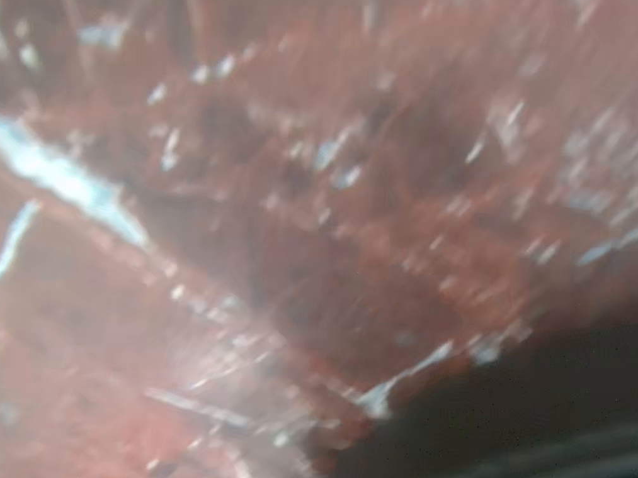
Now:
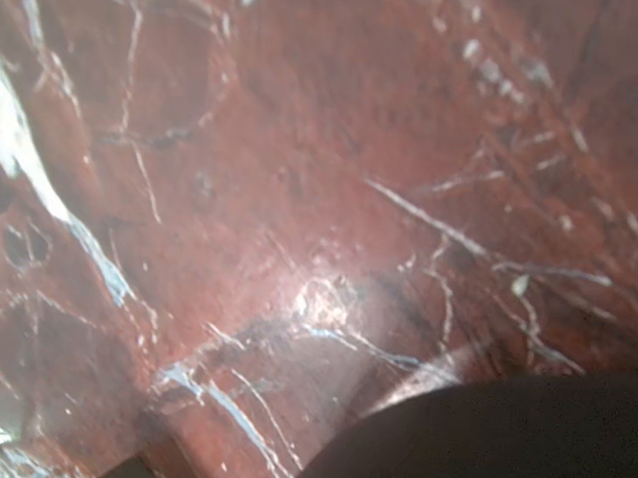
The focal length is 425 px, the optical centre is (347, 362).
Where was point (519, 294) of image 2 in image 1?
[281, 446]
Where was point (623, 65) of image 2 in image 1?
[279, 292]
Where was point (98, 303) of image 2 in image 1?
out of view
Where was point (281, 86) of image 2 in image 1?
[45, 335]
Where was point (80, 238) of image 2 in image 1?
out of view
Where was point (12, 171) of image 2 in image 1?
out of view
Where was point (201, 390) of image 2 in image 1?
out of view
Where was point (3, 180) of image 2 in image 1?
out of view
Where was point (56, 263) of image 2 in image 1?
out of view
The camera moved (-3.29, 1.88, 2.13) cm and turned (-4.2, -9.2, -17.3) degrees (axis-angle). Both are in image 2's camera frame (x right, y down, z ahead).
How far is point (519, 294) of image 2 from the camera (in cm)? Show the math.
In image 1: (281, 446)
Lens distortion: small
Corrected for the turn = (281, 446) rotated by (4.2, 9.2, 17.3) degrees = (332, 401)
Parallax in x = 332 - 519 = -187 px
Pixels from centre = 332 - 347 = -15 px
Depth = (focal length * move right - pixels from centre * move ahead) / parallax = (425 * (-3.29) - (-15) * 2.13) / (-187) = (-1398.25 - (-31.95)) / (-187) = -1366.3 / (-187) = 7.3 cm
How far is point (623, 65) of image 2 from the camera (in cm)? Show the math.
In image 1: (279, 292)
Lens distortion: small, but non-square pixels can throw off triangulation
Estimated depth ~ 5.8 cm
